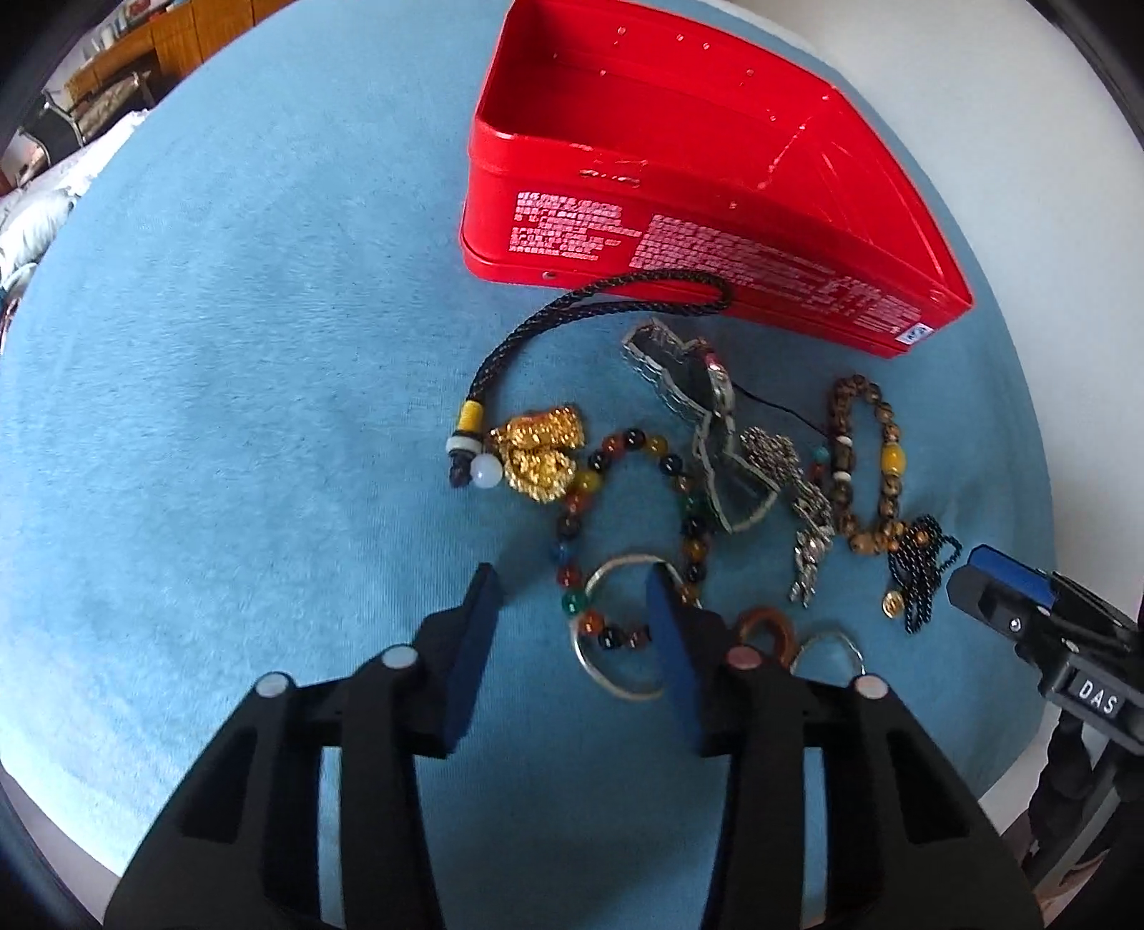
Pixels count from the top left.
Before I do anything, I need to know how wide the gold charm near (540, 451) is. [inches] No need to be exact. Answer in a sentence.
To grasp the gold charm near (540, 451), the gripper must open about 1 in.

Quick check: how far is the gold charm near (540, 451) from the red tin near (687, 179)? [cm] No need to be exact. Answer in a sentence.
The red tin near (687, 179) lies at a distance from the gold charm near (540, 451) of about 10 cm.

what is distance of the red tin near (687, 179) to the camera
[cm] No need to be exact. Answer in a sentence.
The red tin near (687, 179) appears at a camera distance of 11 cm.

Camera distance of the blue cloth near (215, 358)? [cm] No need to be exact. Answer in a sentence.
The depth of the blue cloth near (215, 358) is 12 cm.

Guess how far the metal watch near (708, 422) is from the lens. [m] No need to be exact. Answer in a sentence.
The camera is separated from the metal watch near (708, 422) by 0.14 m.

